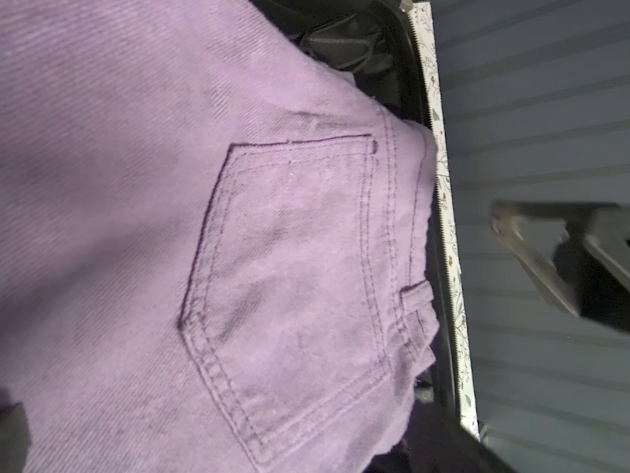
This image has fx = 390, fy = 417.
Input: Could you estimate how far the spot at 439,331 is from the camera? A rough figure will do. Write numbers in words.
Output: three hundred thirty-three millimetres
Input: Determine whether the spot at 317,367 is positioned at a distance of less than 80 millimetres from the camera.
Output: no
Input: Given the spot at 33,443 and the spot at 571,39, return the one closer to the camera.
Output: the spot at 33,443
